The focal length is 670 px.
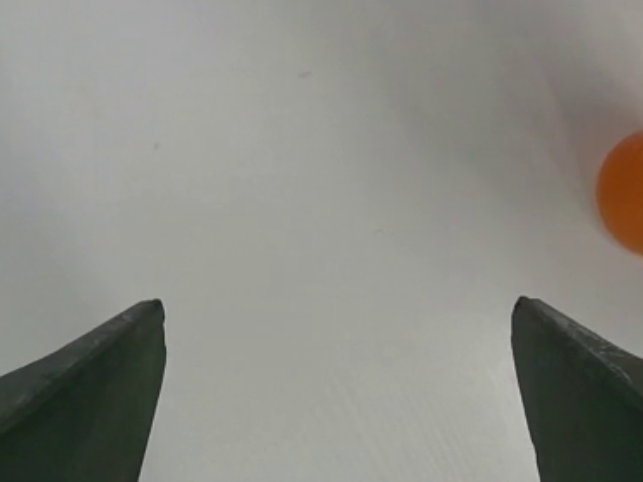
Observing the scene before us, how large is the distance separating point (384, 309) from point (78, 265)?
0.19 m

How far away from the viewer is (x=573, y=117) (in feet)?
1.47

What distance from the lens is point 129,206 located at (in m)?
0.42

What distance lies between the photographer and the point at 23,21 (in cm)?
43.7

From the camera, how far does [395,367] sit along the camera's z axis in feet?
1.36

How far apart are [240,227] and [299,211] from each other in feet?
0.12

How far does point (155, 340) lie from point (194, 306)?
0.27 metres

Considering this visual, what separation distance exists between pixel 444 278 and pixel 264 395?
0.13 meters

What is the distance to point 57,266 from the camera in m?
0.41

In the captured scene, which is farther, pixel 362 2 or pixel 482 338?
pixel 362 2

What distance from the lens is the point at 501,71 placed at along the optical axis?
0.45 meters

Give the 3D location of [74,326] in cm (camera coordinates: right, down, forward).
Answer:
(-14.8, 5.2, 40.8)

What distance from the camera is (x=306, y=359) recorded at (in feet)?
1.35

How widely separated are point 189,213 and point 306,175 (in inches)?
3.04

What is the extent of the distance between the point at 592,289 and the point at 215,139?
0.26m

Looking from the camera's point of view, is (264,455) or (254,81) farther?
(254,81)

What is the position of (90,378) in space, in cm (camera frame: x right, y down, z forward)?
(-3.7, 2.2, 10.8)

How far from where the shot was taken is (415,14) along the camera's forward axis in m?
0.45

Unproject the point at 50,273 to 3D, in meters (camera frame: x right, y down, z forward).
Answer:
(-0.164, 0.020, 0.412)

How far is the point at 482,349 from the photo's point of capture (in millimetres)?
418
